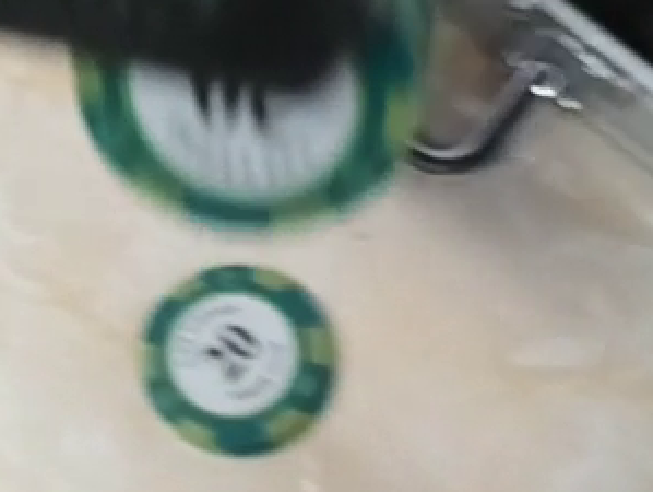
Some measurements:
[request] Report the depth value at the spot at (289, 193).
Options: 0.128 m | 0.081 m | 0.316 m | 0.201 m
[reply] 0.128 m
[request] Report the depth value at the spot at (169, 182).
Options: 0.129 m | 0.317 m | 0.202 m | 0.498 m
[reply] 0.129 m
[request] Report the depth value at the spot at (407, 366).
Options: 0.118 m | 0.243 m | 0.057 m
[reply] 0.243 m
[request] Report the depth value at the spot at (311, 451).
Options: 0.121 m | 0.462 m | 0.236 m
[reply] 0.236 m
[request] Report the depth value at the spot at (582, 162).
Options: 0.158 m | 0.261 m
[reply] 0.261 m
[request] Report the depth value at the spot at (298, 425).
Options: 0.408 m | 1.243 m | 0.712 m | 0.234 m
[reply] 0.234 m
